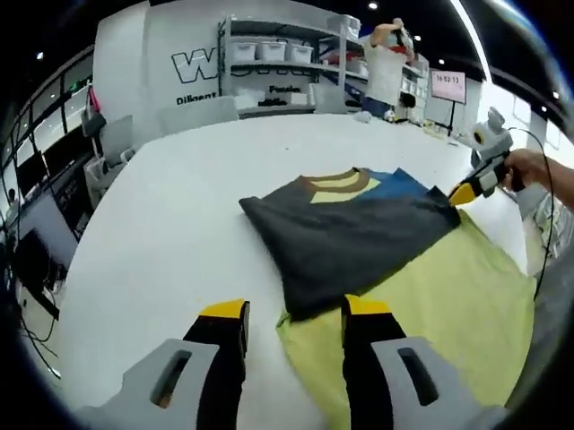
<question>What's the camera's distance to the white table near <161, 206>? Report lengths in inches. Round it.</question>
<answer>10</answer>
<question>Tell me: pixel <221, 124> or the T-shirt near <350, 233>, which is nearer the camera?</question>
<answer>T-shirt near <350, 233></answer>
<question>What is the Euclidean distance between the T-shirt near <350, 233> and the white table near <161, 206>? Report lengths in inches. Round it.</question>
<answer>11</answer>
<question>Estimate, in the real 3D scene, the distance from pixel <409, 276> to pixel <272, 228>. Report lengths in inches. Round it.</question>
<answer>6</answer>
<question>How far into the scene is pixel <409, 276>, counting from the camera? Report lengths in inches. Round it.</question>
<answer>6</answer>
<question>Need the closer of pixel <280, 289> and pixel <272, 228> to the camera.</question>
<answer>pixel <280, 289></answer>
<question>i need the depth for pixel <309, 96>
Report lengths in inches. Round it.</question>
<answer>84</answer>
